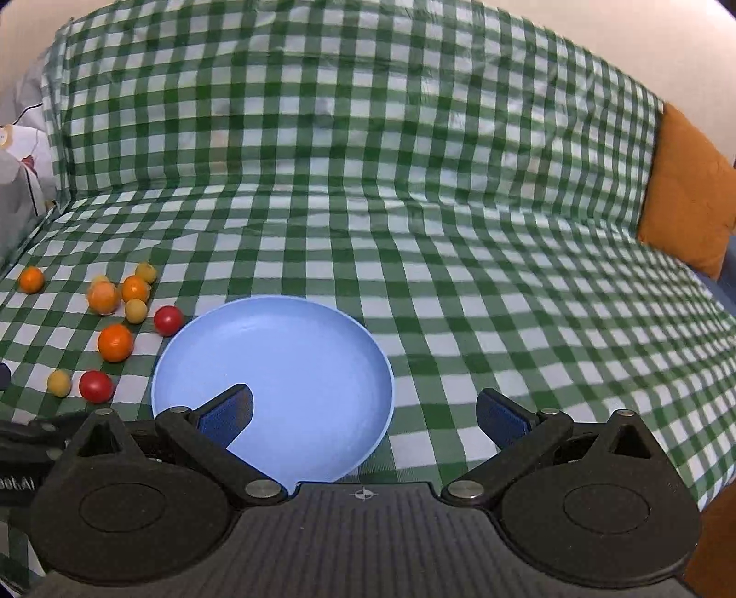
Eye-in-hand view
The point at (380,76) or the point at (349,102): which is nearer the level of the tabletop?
The point at (349,102) is lower.

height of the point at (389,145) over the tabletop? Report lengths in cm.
Its height is 8.3 centimeters.

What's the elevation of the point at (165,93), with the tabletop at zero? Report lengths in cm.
It's 17.8 centimeters up.

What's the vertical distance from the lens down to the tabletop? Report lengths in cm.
It's 23.6 centimeters up.

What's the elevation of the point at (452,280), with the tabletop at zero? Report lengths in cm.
It's 0.0 centimeters up.

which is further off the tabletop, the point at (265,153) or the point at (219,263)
It's the point at (265,153).

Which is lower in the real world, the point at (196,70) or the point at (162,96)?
It's the point at (162,96).

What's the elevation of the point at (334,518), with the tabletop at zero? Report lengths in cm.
Its height is 17.7 centimeters.

